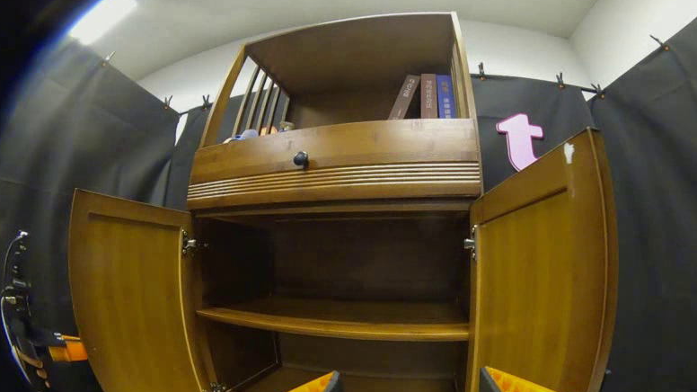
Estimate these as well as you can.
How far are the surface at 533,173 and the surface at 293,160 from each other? approximately 38.2 centimetres
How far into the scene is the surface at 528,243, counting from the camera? approximately 21.5 centimetres
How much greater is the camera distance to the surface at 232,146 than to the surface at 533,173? approximately 36.2 centimetres
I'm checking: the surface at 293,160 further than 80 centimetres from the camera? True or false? false
